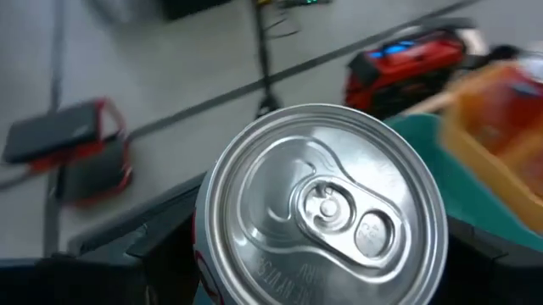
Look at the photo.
As viewed from the wrist camera, by how much is the dark teal bin located at [473, 206] above or below the gripper's line, in cm? Roughly is fine. Reply in plain English. Should be 11 cm down.
Left of the end effector or right of it, where's the dark teal bin located at [473, 206]? Reply in plain English. The dark teal bin located at [473, 206]? right.
how much further does the gripper need to advance to be level with the dark teal bin located at [473, 206]
Use cm. Roughly is fine. Reply in plain English. Around 18 cm to go.
I want to know the distance between the gripper fingertips and the silver-grey soda can located at [321, 219]. Use cm. Roughly is fine. Reply in plain English. Distance is 4 cm.
